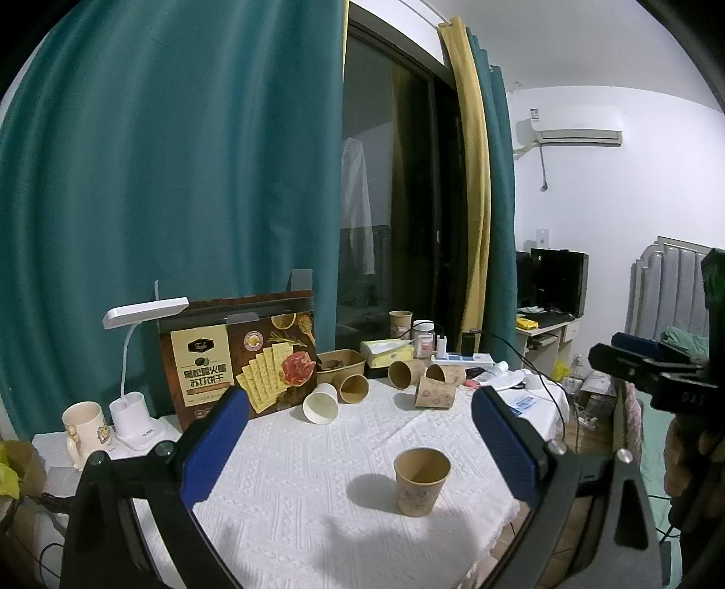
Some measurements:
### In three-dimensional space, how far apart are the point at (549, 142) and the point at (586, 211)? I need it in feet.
Around 2.1 feet.

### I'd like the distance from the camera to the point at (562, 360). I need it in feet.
That's 5.2 feet.

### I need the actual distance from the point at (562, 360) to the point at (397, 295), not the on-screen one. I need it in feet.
Best guess: 4.3 feet.

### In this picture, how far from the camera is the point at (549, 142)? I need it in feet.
The camera is 5.2 feet from the point at (549, 142).

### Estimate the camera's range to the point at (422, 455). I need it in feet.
Estimated at 1.1 feet.

